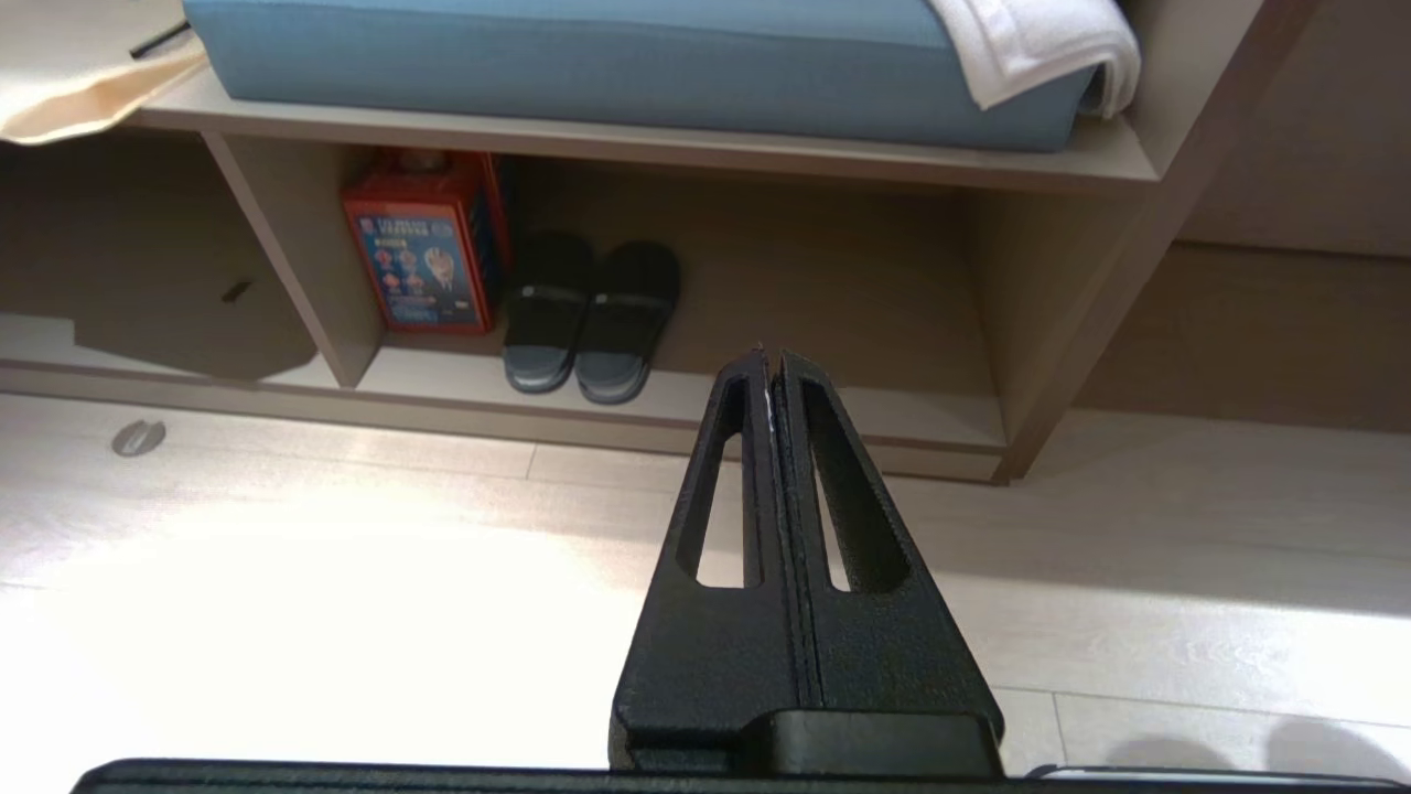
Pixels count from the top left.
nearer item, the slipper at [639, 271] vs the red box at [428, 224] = the red box
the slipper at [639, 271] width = 10 cm
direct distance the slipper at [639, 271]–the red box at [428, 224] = 27 cm
